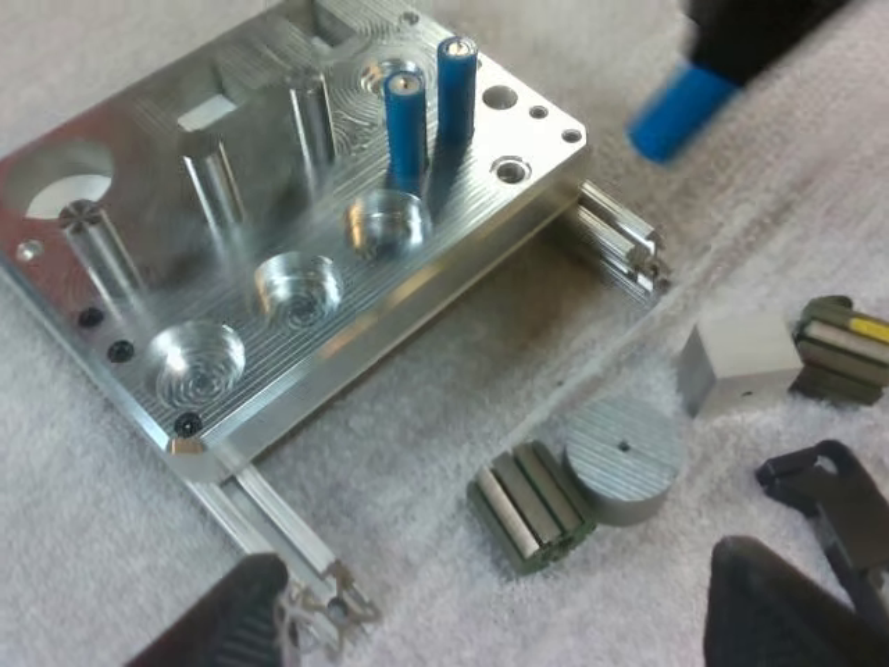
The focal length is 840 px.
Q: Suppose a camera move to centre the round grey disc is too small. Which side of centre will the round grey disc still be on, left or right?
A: right
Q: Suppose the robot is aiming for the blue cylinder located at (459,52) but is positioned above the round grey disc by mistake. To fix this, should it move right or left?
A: left
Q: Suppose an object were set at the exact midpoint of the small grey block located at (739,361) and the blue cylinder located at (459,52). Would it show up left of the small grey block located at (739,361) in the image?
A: yes
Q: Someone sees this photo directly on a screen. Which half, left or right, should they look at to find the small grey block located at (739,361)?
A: right
